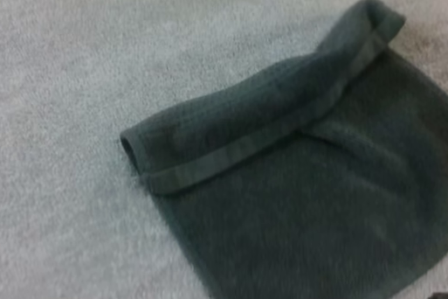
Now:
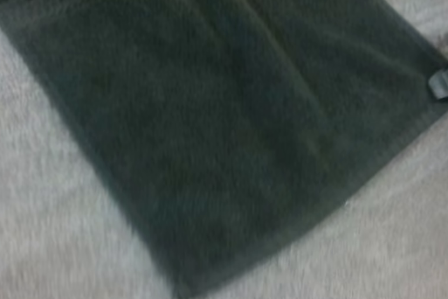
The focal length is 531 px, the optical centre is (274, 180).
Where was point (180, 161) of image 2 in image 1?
[255, 240]
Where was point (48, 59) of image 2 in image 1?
[145, 156]
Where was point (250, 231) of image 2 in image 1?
out of view
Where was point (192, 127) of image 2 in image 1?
[265, 209]
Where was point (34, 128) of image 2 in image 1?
[133, 215]
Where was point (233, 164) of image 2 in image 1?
[302, 242]
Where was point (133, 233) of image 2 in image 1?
out of view
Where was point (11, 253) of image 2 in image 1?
out of view
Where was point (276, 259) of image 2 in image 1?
out of view
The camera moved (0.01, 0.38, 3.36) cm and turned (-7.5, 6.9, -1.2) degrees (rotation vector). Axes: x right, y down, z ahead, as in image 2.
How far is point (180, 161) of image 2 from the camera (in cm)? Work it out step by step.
Same point in image 1: (255, 240)
Lens distortion: small
Without the rotation = (255, 240) rotated by (7.5, -6.9, 1.2) degrees = (190, 169)
Disparity in x = 190 - 180 = 10 px
Pixels from centre = 190 - 274 = -84 px
Depth = (focal length * move right - pixels from centre * move ahead) / disparity = (531 * 0.01 - (-84) * 3.36) / 10 = (5.31 - (-282.24)) / 10 = 287.55 / 10 = 28.8 cm
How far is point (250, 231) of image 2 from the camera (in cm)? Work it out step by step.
Same point in image 1: out of view, so can't triangulate
Estimated depth ~ 29.2 cm
